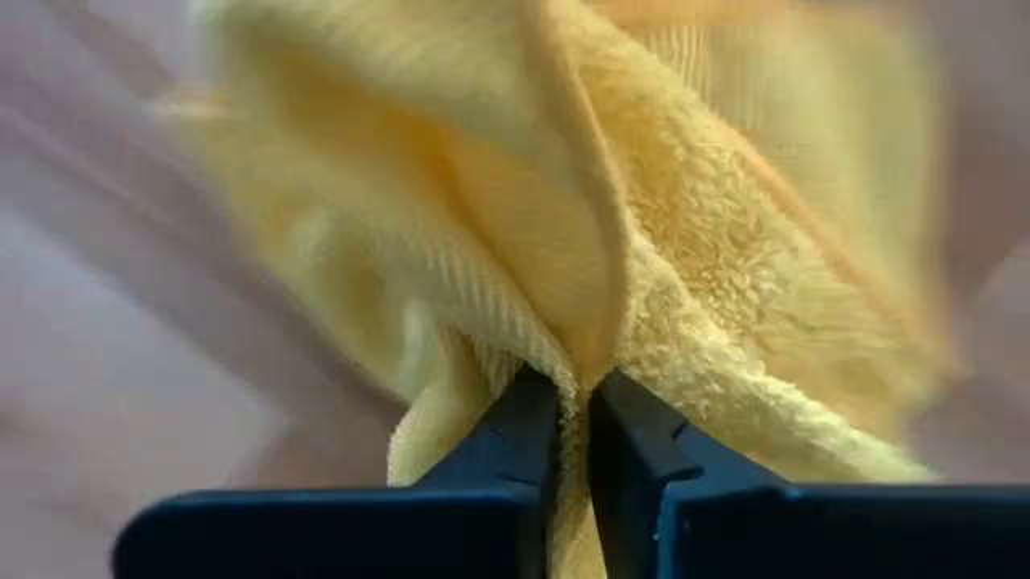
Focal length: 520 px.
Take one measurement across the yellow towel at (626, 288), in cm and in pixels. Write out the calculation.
Real size ~ 15.9 cm
Opposite edges: (290, 288), (937, 288)
Size in pixels = 937 - 290 = 647 px
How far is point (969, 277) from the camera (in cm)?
12.7
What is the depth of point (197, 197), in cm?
13.2
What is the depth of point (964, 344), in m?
0.13
